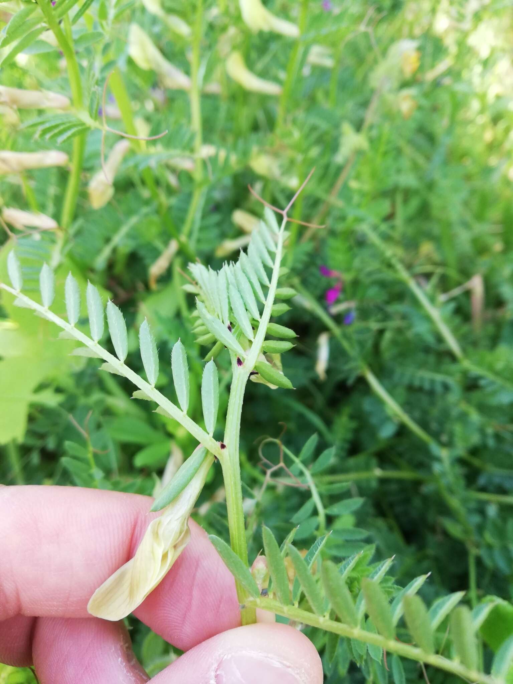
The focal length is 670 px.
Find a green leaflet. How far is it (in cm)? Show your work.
Pixel: (276, 566)
Opposite edges: (264, 525), (286, 605)
Apparent span = sqrt((286 - 264)^2 + (605 - 525)^2) = 83 px
Real span: about 1.1 cm
Distance = focal length * real span / apparent span = 670 * 1.1 / 83 = 8.9 cm
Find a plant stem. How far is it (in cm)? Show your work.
Pixel: (235, 430)
Opposite edges: (243, 624), (284, 219)
Apparent span = sqrt((284 - 243)^2 + (624 - 219)^2) = 407 px
Real span: about 5.8 cm
Distance = focal length * real span / apparent span = 670 * 5.8 / 407 = 9.5 cm
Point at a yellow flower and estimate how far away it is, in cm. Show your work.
Pixel: (150, 555)
Opposite edges: (104, 618), (212, 457)
Apparent span = sqrt((212 - 104)^2 + (618 - 457)^2) = 194 px
Real span: about 2.9 cm
Distance = focal length * real span / apparent span = 670 * 2.9 / 194 = 10.0 cm
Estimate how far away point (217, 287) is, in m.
0.102
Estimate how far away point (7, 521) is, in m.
0.126
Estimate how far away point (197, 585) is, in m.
0.134
